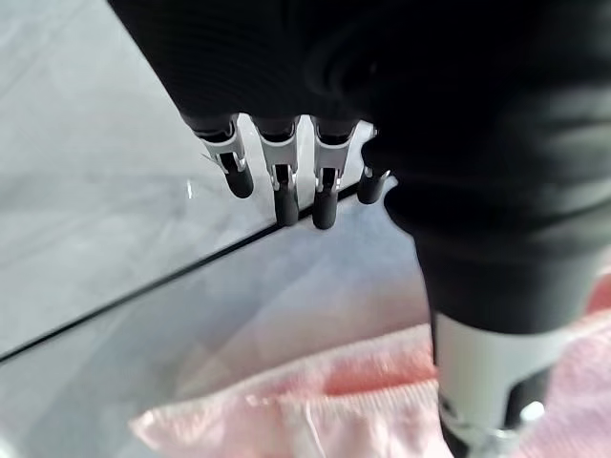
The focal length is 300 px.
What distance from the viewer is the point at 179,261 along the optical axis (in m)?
0.22

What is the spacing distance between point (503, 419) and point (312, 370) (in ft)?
0.47

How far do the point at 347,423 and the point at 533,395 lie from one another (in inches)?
6.22

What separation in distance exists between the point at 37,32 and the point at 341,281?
0.25m

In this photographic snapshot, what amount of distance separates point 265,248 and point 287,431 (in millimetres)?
127

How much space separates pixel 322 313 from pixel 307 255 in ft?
0.17

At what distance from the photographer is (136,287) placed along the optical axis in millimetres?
232

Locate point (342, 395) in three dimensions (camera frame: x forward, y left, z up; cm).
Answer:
(19.5, -2.0, -9.8)

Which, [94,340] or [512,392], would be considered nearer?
[512,392]

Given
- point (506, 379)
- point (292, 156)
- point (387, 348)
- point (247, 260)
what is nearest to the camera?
point (506, 379)

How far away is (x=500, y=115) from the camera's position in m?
0.04

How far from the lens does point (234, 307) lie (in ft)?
0.78

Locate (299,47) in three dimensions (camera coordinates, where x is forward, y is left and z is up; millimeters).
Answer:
(58, 2, 39)

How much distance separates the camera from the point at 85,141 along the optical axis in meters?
0.20

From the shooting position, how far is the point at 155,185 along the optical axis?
206 mm

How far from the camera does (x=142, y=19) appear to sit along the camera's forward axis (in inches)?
2.43

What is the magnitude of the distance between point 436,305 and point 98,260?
0.803 ft

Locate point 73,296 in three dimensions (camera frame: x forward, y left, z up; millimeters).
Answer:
(235, 187, -39)

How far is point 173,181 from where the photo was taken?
0.671ft

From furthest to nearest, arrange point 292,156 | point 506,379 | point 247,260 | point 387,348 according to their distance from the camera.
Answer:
point 247,260 > point 387,348 > point 292,156 > point 506,379

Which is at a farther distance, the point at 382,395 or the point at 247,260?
the point at 247,260

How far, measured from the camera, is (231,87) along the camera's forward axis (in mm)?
76

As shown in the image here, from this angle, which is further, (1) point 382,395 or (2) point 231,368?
(2) point 231,368
